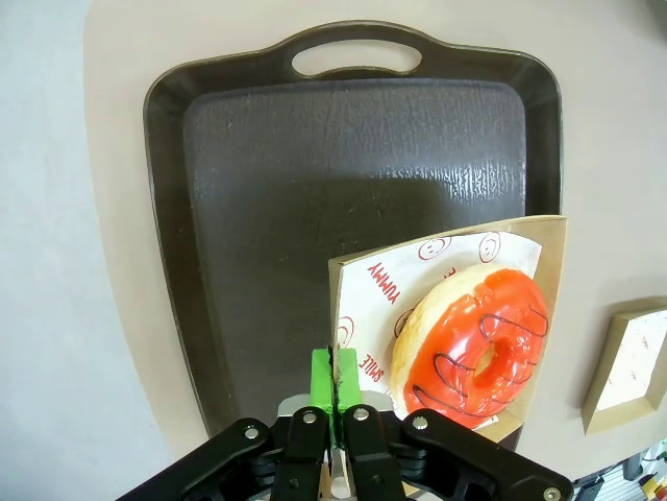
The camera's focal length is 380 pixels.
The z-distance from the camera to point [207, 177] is 10.0 inches.
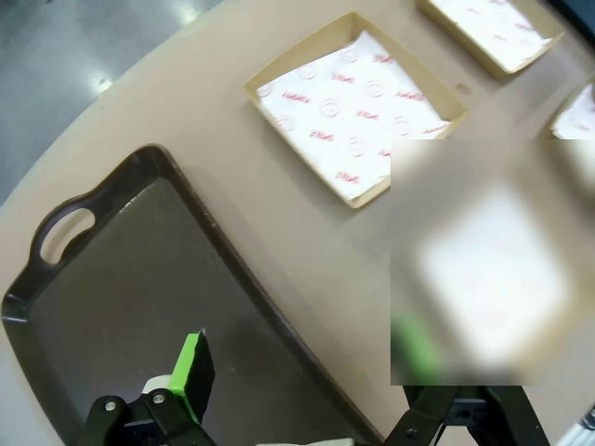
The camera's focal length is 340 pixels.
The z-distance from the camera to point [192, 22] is 12.4 inches.
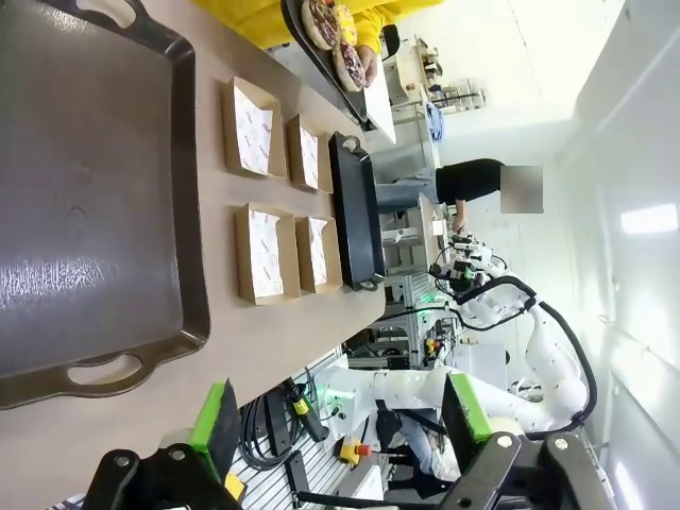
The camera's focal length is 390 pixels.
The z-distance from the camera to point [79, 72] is 11.4 inches.
